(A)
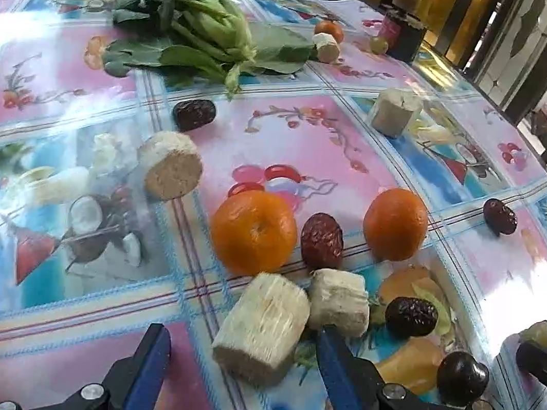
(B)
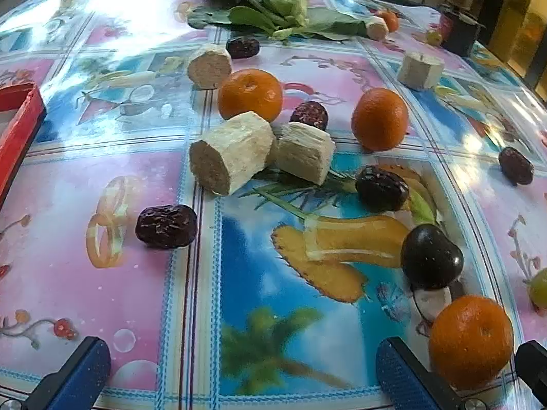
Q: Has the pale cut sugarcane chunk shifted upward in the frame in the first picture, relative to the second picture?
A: no
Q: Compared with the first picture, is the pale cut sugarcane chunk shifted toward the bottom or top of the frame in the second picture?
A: top
